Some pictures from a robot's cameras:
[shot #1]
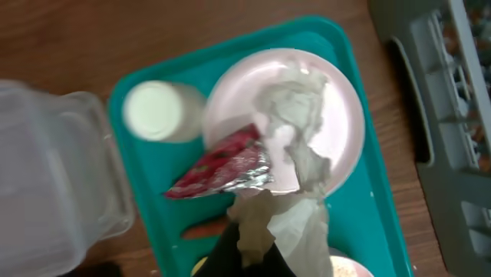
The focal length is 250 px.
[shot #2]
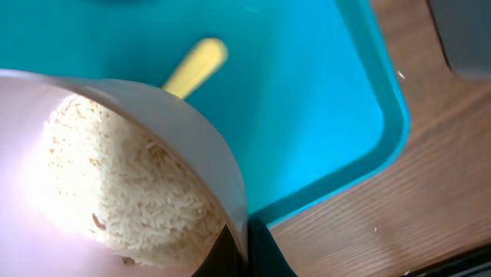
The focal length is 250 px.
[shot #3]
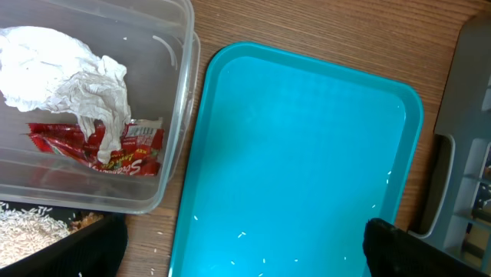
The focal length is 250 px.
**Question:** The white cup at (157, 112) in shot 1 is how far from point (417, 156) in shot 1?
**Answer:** Around 31.1 cm.

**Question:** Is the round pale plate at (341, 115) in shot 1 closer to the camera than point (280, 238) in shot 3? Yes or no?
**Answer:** Yes.

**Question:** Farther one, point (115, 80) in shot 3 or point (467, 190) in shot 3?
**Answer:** Point (467, 190) in shot 3.

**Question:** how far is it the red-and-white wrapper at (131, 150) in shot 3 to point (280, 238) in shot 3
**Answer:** Around 22.8 cm.

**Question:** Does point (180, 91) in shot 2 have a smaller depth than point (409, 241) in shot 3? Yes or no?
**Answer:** No.

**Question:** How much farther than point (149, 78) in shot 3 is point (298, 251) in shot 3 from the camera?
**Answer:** Around 6.8 cm.

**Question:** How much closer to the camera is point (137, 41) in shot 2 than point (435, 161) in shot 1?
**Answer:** 8.1 cm.

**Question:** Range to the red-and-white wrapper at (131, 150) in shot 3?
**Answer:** Around 25.8 cm.

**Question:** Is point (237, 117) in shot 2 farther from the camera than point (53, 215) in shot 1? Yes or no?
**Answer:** No.

